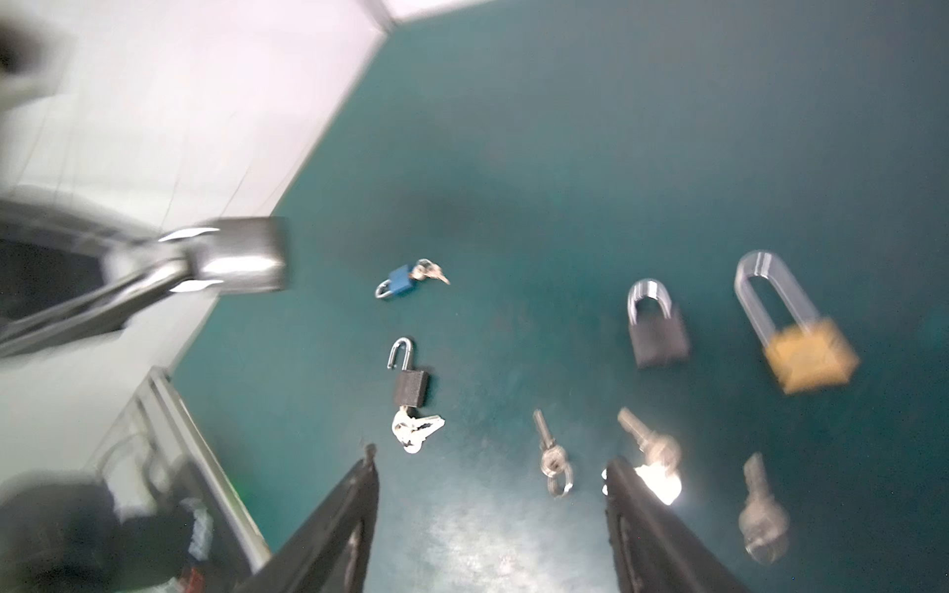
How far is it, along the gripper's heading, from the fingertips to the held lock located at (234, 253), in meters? 0.074 m.
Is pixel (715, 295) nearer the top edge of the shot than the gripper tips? Yes.
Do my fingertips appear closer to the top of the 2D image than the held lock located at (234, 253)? No.
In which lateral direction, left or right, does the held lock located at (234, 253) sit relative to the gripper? Left.
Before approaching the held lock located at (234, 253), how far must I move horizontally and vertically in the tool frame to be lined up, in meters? Left: 0.110 m, up: 0.035 m.
